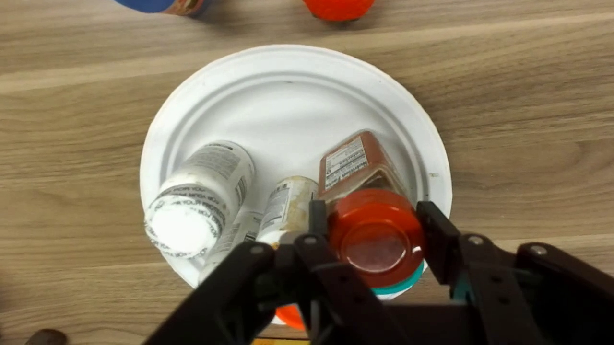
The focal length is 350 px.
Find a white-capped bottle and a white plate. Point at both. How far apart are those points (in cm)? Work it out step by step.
White-capped bottle: pixel (193, 210), depth ≈ 18.0 cm
White plate: pixel (280, 98), depth ≈ 23.3 cm
Offset in the image plane ≈ 7.9 cm
Depth offset = 23.3 − 18.0 = 5.3 cm
Straight-line distance = √(offset in the image plane² + depth offset²) = √(7.9² + 5.3²) = 9.5 cm
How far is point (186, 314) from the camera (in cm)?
8.9
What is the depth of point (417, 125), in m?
0.22
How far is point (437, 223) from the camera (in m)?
0.14
